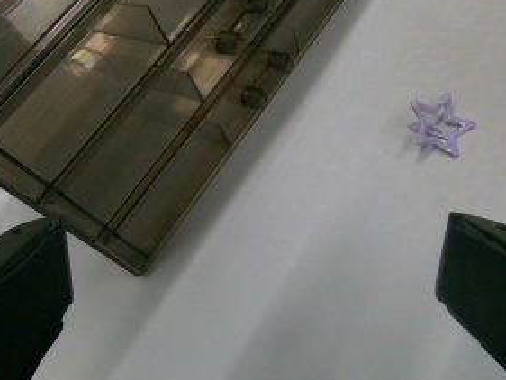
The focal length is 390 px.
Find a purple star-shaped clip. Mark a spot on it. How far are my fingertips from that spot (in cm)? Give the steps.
Where the fingertips would meet: at (246, 231), depth ~ 11.4 cm
Purple star-shaped clip: at (438, 128), depth ~ 17.5 cm
Ahead = object depth - fingertip depth = 17.5 - 11.4 = 6.1 cm
Right of the fingertips ~ 9.2 cm
Down from the fingertips ~ -4.2 cm
Distance = sqrt(ahead**2 + right**2 + down**2) = sqrt(6.1**2 + 9.2**2 + (-4.2)**2) = 11.8 cm
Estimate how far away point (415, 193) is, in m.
0.165
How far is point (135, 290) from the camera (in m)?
0.191
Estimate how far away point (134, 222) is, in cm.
17.6
